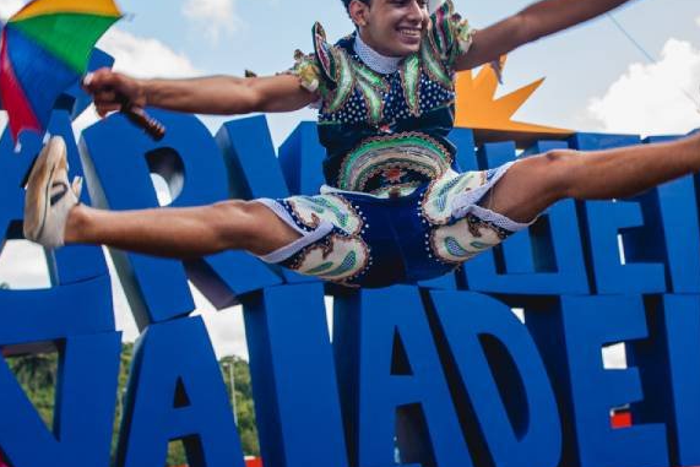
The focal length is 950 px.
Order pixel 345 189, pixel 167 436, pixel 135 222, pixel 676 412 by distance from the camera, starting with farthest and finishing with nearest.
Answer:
pixel 676 412 > pixel 167 436 > pixel 345 189 > pixel 135 222

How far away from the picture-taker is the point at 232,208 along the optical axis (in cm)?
261

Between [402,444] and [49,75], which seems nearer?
[49,75]

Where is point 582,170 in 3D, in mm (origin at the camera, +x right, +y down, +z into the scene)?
(655, -175, 2639)

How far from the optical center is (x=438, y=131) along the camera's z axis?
9.79 ft

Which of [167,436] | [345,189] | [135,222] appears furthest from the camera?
[167,436]

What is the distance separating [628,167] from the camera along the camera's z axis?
2.58m

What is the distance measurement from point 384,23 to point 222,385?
3.66 meters

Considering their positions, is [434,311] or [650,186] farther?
[434,311]

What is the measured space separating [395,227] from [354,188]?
227mm

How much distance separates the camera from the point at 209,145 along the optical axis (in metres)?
6.48

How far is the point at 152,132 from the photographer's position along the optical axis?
249 cm

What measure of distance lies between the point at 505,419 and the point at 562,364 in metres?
0.70

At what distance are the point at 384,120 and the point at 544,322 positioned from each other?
15.2 feet

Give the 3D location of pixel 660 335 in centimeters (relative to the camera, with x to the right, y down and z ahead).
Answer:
(245, 80, 734)

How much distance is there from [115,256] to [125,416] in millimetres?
1057

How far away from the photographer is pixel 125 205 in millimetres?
6109

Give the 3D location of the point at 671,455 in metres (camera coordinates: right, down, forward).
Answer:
(2.45, 1.69, 7.05)

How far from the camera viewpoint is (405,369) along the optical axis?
6.63 meters

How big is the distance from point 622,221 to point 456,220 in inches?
207

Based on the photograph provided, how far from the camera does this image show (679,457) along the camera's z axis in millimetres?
6972

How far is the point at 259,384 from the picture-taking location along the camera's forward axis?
6.28m

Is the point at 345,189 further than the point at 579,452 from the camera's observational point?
No
